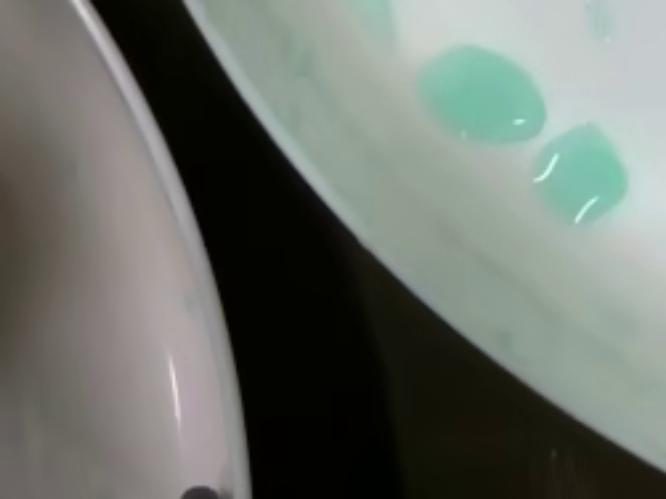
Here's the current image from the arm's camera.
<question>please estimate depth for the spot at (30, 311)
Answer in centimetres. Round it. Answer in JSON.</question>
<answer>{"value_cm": 10}</answer>
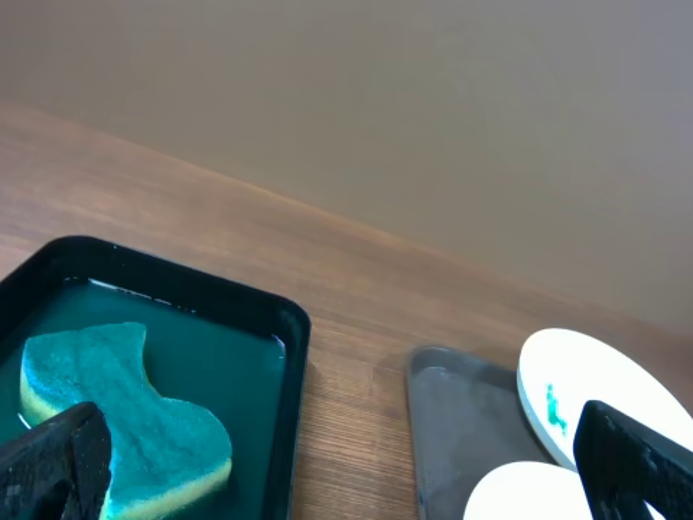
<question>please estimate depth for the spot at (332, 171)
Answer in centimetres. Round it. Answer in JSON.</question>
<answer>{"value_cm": 58}</answer>
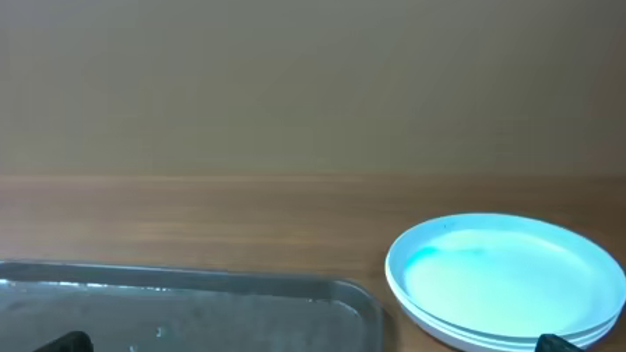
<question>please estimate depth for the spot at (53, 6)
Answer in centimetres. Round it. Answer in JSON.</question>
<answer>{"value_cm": 57}</answer>
